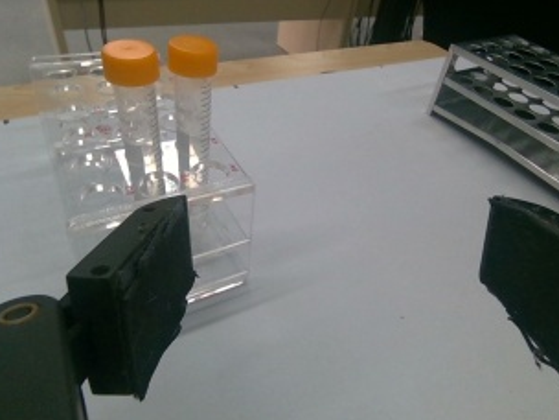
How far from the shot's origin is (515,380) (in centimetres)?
20.2

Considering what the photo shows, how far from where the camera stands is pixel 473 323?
0.739ft

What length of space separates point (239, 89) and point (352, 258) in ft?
0.750

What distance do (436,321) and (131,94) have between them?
19.5 centimetres

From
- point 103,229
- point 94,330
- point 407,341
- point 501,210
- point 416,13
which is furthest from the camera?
point 416,13

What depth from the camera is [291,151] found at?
1.092ft

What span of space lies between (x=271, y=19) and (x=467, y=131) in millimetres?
1385

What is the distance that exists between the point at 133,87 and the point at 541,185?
33.8 cm

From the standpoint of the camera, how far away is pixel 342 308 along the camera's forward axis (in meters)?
0.224

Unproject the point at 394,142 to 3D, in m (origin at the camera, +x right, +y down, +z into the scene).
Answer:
(0.105, -0.061, 0.362)

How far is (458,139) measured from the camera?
38.1 centimetres

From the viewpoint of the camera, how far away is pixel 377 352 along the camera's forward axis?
0.674 feet

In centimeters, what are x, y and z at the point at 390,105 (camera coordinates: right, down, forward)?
(11.8, -10.9, 41.7)

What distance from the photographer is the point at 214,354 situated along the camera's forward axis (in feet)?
0.643

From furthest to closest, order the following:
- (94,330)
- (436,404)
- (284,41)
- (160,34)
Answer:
(284,41), (160,34), (436,404), (94,330)

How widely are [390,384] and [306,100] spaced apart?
289mm

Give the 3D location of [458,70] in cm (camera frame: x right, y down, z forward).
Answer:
(18.2, -14.1, 39.7)

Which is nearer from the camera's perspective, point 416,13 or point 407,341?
point 407,341

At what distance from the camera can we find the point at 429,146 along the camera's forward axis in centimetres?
36.6

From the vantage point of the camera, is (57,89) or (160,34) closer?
(57,89)

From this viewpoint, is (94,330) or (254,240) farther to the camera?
(254,240)

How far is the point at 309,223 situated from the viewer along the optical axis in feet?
0.893

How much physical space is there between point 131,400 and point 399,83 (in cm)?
42.1
